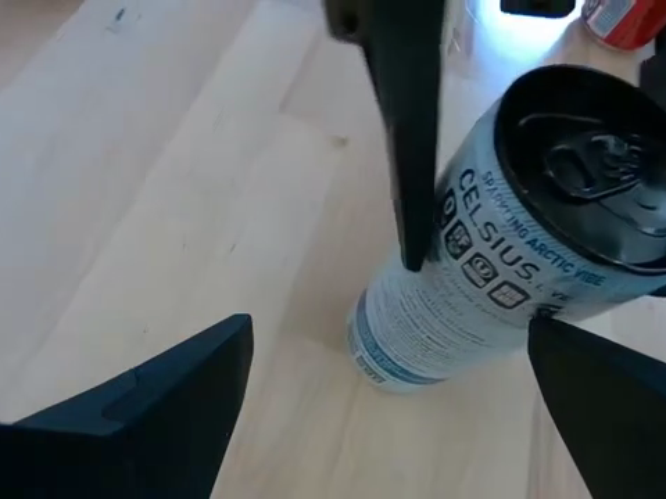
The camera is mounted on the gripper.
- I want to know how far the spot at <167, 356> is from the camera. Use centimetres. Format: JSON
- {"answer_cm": 8.1}
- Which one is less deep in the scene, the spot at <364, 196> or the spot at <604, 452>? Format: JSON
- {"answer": "spot at <604, 452>"}
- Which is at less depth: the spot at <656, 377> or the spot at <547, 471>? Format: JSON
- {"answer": "spot at <656, 377>"}
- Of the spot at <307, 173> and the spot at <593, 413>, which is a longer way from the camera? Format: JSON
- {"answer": "spot at <307, 173>"}
